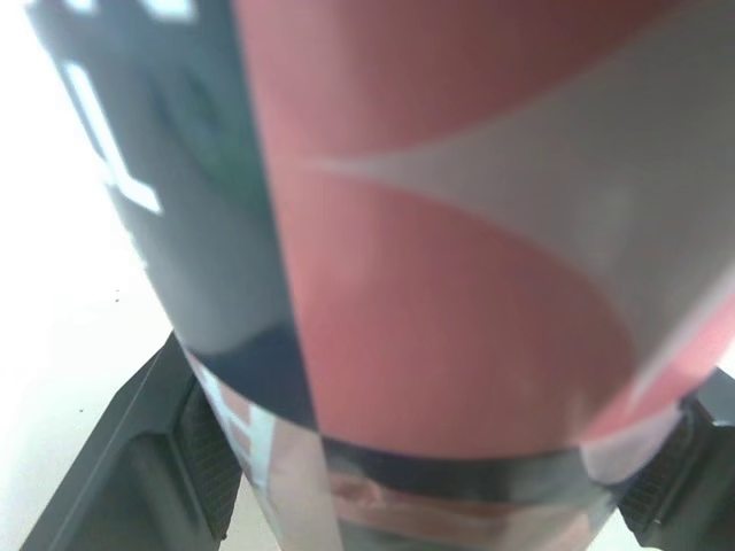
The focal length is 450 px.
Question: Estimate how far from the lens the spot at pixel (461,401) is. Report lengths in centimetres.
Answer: 5.0

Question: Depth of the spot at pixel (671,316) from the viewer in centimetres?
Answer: 4.7

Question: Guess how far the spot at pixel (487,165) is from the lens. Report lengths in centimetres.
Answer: 3.8

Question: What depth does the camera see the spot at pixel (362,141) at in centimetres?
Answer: 3.8

